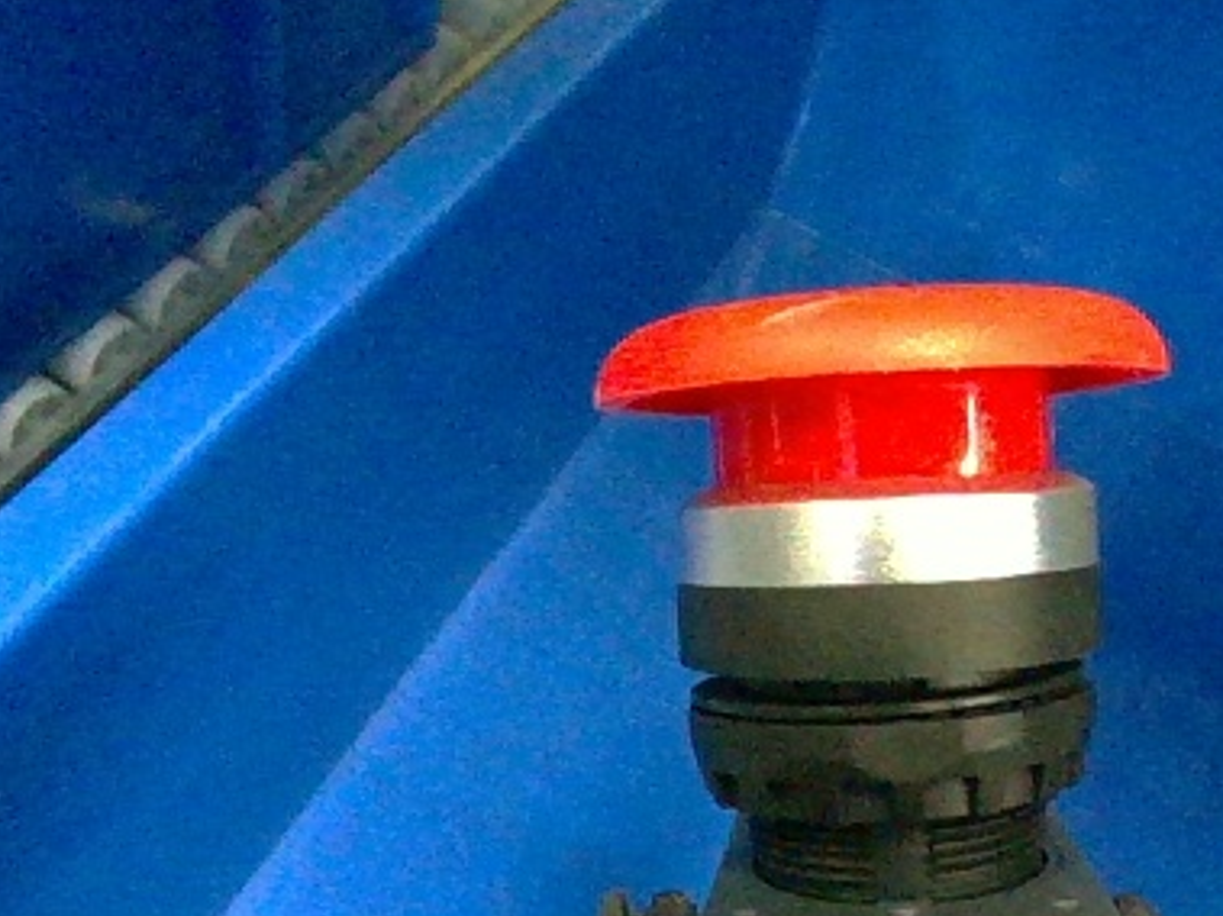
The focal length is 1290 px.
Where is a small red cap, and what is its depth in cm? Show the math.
Position in the image: (869, 391)
Edges: (878, 289), (887, 489)
Span in the image = √((887 - 878)² + (489 - 289)²) = 200 px
Actual span ≈ 1.3 cm
Depth = focal length × actual span / span in the image = 1290 × 1.3 / 200 = 8.4 cm
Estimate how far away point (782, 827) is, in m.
0.09
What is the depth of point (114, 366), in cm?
43.4
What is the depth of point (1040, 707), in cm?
8.6
